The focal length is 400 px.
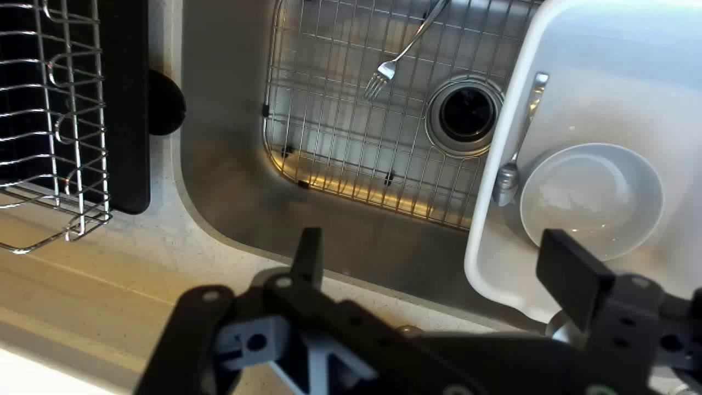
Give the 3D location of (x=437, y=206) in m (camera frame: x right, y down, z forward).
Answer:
(0.147, 0.013, 0.703)

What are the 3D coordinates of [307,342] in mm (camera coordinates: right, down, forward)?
(-11, 34, 96)

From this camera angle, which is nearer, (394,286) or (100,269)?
(394,286)

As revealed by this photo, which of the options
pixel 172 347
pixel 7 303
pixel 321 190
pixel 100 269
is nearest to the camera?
pixel 172 347

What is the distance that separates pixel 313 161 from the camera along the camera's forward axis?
2.381ft

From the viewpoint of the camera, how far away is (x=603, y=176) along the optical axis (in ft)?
1.876

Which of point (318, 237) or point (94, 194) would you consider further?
point (94, 194)

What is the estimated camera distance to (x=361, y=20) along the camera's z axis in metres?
0.624

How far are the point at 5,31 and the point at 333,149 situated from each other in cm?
45.1

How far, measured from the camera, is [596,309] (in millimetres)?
125

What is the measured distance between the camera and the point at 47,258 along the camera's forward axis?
2.023ft

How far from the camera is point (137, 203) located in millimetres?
478

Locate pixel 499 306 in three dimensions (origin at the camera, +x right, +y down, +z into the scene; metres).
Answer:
(0.192, 0.141, 0.527)

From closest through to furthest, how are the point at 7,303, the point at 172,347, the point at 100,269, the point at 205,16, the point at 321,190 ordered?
the point at 172,347 → the point at 205,16 → the point at 7,303 → the point at 100,269 → the point at 321,190

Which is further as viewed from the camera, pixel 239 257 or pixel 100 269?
pixel 100 269

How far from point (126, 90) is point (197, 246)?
0.223 m

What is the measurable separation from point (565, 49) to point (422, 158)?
256 millimetres

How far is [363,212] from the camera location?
70.7cm

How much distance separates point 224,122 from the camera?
1.989ft

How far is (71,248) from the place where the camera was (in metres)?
0.613

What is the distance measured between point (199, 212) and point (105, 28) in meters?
0.244

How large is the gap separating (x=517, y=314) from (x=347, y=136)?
0.383 m

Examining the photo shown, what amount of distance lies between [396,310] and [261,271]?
186mm
